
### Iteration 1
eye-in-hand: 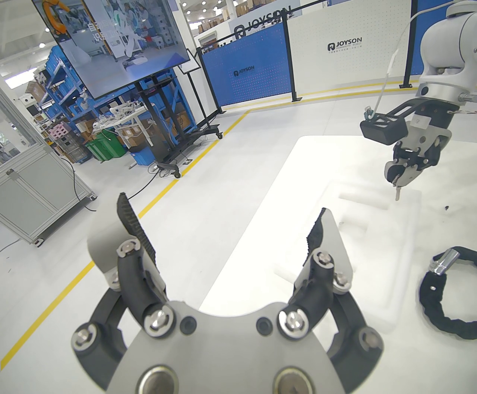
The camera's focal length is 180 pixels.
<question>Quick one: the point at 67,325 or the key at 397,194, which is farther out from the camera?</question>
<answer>the point at 67,325</answer>
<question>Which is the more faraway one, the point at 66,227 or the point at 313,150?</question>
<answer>the point at 66,227</answer>
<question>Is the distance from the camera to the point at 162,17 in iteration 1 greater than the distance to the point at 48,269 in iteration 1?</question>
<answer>yes</answer>

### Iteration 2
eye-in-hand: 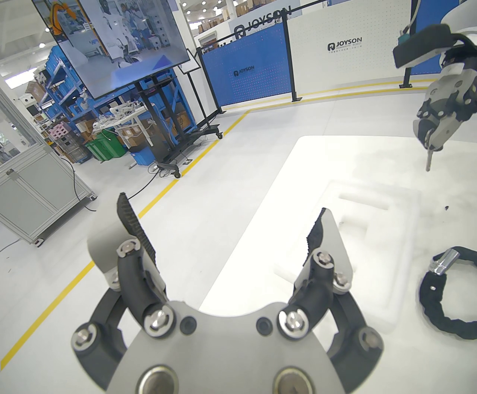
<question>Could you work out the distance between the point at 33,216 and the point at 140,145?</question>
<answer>1.59 m</answer>

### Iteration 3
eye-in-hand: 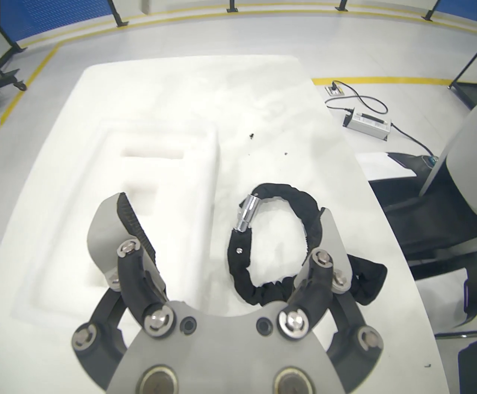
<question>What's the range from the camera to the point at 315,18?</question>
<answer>2.02 m</answer>
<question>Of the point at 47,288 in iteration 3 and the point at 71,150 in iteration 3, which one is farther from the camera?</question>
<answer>the point at 71,150 in iteration 3</answer>
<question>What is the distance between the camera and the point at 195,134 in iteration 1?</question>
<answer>2.69 m</answer>
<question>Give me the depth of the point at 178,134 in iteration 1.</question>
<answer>2.83 m</answer>
